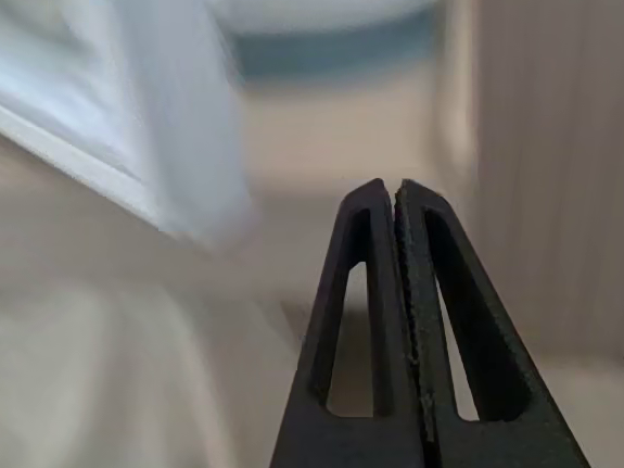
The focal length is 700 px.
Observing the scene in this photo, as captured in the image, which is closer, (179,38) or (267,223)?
(179,38)

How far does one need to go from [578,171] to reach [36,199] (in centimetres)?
92.2

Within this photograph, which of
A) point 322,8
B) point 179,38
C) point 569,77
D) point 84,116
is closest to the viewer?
point 179,38

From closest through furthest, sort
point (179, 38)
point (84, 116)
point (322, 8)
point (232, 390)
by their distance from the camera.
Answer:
point (179, 38) < point (84, 116) < point (322, 8) < point (232, 390)

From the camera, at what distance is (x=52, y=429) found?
2.573 ft

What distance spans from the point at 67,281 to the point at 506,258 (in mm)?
923

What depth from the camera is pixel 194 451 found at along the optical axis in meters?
0.782

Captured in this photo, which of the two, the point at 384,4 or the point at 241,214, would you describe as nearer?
the point at 241,214

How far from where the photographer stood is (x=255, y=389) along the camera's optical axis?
0.734m

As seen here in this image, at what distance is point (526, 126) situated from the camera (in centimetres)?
112.8

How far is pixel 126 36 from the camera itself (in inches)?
12.01

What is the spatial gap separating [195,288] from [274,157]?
0.118 meters

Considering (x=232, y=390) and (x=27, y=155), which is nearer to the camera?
(x=27, y=155)

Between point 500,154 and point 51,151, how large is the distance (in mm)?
873

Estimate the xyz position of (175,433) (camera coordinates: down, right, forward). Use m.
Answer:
(0.213, -0.145, 0.767)

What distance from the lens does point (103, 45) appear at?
31.5cm

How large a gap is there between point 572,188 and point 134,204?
964mm

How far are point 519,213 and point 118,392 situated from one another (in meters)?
0.771

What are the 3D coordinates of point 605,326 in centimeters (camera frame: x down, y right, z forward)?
(17.5, 56.2, 134.3)

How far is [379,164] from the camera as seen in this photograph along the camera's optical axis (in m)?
0.445

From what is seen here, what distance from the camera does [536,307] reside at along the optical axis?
1.349 meters

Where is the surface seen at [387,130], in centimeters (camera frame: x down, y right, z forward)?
(-6.9, 5.2, 47.7)

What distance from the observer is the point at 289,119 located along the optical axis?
19.83 inches
